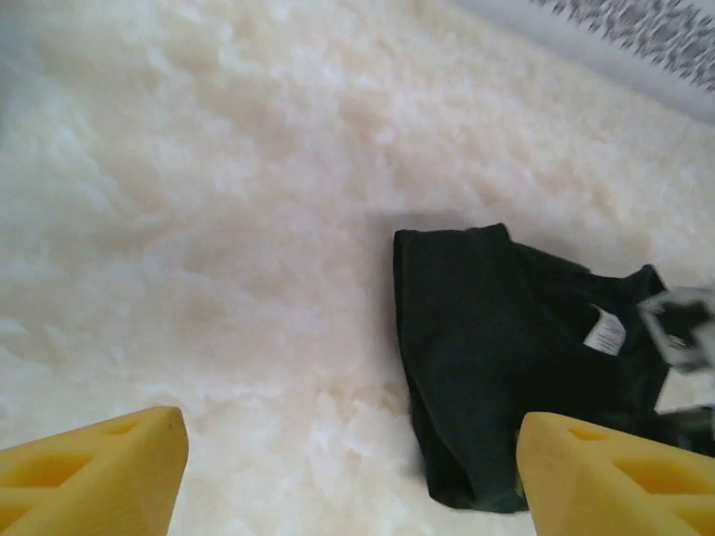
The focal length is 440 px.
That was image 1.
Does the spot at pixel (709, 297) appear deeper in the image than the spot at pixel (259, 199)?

no

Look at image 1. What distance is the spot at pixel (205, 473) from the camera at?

about 215 mm

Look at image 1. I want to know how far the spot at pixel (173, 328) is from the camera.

about 235 mm

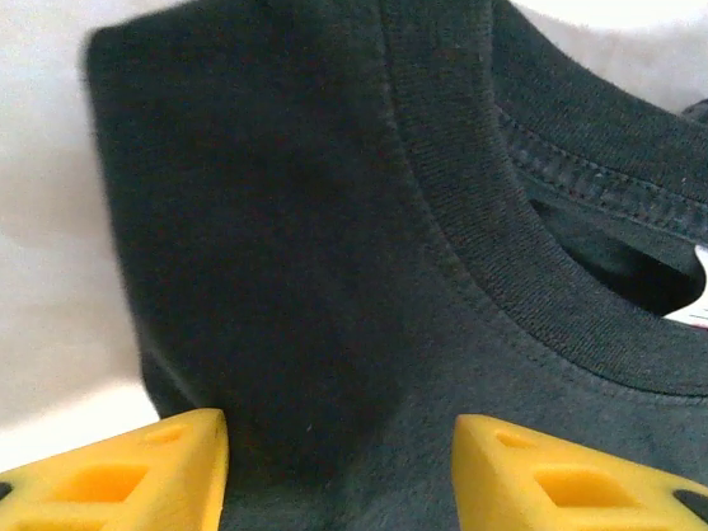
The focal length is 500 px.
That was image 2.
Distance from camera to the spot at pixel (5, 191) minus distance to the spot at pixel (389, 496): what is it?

about -29 mm

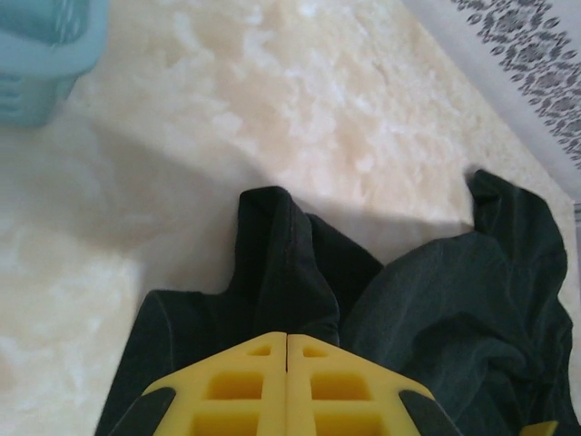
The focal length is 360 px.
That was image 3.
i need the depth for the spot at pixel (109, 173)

about 181 mm

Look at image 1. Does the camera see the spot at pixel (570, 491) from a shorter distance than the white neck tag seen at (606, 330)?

yes

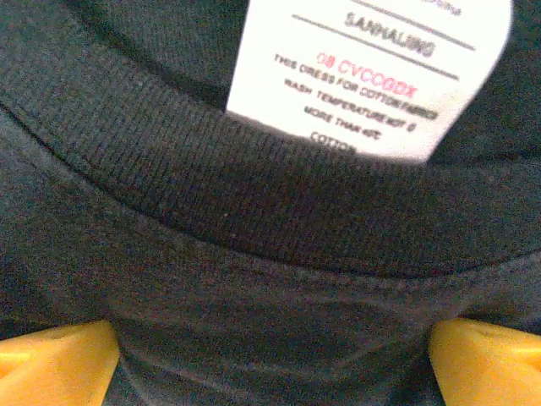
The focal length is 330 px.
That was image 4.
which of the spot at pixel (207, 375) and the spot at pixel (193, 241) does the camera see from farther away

the spot at pixel (207, 375)

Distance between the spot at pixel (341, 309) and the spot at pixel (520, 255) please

about 41 mm

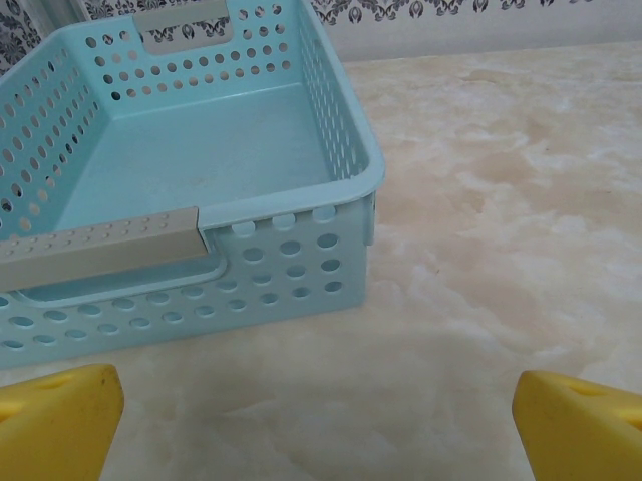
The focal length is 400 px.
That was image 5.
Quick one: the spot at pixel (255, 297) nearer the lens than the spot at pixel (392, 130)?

yes

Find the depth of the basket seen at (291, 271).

about 163 mm

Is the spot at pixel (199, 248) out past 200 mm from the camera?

no

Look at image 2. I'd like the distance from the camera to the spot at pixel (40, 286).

about 93 mm

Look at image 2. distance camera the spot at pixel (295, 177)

about 103 mm

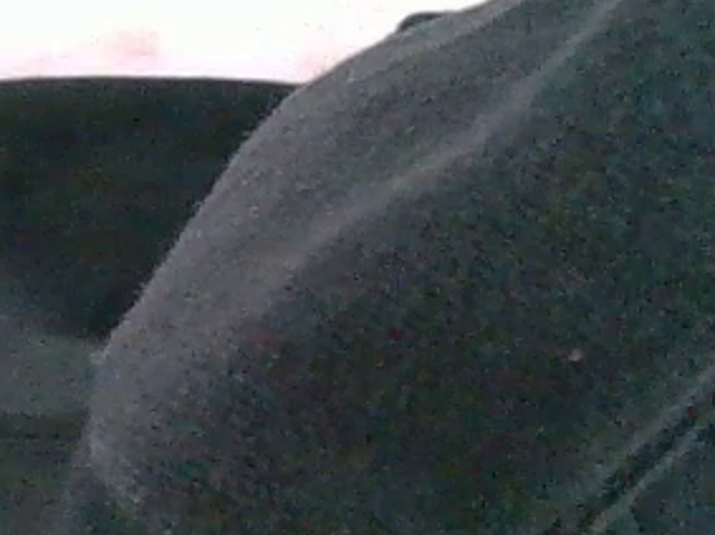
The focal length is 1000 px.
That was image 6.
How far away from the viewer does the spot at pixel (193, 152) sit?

about 222 mm

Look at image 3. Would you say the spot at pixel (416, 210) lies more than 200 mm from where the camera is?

yes

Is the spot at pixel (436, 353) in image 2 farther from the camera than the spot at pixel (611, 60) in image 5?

no

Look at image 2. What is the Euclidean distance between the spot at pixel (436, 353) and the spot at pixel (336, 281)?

about 30 mm

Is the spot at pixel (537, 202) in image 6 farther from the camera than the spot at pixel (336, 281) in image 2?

no

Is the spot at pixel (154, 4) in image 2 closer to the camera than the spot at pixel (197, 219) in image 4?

no

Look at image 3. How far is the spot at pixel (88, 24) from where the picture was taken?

about 107 mm

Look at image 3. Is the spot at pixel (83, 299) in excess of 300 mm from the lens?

no

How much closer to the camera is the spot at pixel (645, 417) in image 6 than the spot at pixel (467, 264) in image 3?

299 mm

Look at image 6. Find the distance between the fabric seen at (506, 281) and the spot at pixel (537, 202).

about 6 mm

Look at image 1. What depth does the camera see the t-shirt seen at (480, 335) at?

about 253 mm

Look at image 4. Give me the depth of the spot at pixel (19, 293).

about 80 mm

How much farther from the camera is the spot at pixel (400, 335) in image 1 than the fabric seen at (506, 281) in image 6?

200 mm

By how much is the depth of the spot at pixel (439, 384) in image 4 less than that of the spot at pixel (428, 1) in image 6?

146 mm

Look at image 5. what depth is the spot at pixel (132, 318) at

about 173 mm

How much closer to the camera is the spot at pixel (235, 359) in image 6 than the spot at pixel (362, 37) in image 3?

265 mm

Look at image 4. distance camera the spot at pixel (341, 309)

about 78 mm

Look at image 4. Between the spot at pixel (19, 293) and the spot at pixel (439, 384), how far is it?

about 110 mm

